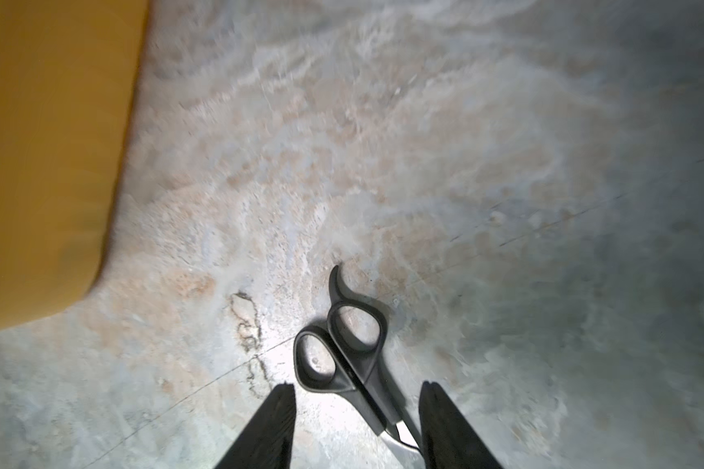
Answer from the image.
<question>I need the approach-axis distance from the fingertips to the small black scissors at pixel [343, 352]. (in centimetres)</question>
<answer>about 3.8 centimeters</answer>
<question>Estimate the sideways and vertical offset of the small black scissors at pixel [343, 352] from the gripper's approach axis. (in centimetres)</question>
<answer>left: 0.5 centimeters; down: 2.1 centimeters</answer>
